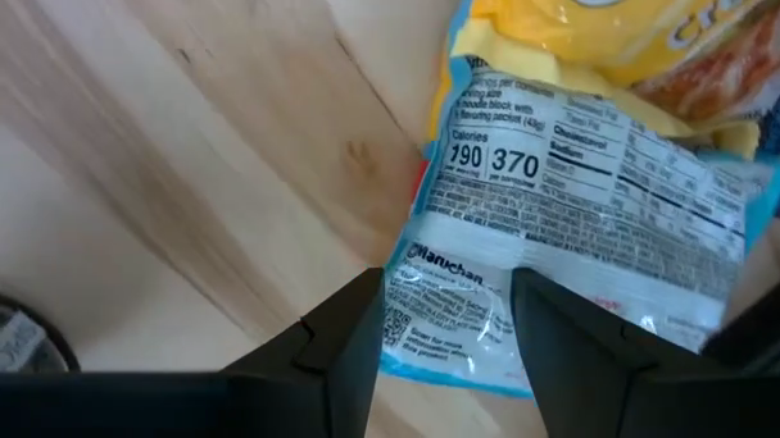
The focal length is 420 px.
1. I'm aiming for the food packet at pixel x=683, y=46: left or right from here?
Right, I think.
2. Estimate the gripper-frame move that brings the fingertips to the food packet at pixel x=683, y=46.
You'd move 59 millimetres to the right, 59 millimetres up and 17 millimetres forward.
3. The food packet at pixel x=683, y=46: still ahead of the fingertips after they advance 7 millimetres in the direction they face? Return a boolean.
true
